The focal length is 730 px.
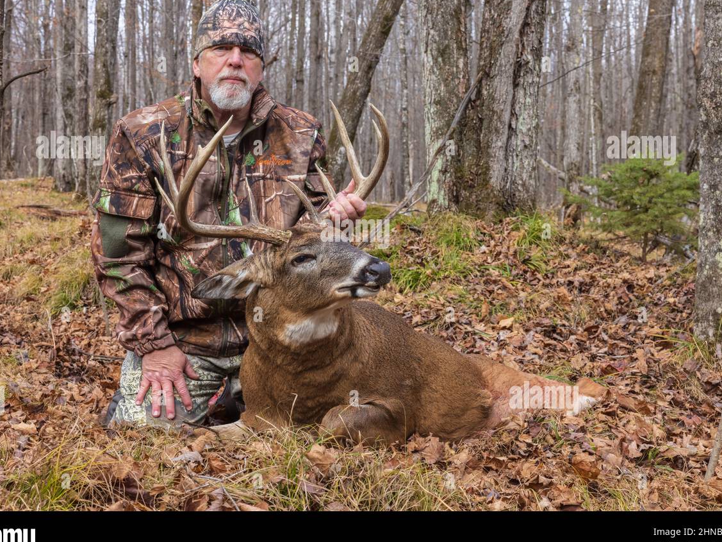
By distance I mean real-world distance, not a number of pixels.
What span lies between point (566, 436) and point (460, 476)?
1092 millimetres

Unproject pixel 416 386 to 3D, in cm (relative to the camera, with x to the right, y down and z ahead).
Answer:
(36, 75, 474)

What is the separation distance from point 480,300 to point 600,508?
377cm

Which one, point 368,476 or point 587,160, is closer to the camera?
point 368,476

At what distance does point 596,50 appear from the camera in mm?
22745

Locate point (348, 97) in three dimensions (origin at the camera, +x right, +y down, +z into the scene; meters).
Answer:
(-0.19, -2.64, 11.08)

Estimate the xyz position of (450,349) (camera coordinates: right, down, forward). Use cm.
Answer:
(64, 56, 522)

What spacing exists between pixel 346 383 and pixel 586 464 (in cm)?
143

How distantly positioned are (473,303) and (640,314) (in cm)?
156

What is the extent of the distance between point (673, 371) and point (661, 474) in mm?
1619

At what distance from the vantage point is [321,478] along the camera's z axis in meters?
3.55

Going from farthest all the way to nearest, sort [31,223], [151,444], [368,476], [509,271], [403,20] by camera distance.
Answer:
[403,20] > [31,223] > [509,271] > [151,444] > [368,476]

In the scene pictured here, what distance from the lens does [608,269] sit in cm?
810

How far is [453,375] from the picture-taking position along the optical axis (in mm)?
5015

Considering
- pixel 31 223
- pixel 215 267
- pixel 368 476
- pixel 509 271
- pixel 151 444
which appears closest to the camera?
pixel 368 476

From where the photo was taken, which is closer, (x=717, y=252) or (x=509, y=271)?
(x=717, y=252)

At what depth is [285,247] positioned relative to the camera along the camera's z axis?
14.2ft

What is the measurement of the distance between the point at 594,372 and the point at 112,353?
14.3 ft

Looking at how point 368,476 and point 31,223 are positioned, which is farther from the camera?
point 31,223

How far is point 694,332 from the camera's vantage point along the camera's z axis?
582 cm

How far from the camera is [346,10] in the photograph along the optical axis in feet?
92.0

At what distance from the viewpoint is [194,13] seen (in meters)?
13.4

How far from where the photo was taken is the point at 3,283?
31.1 feet
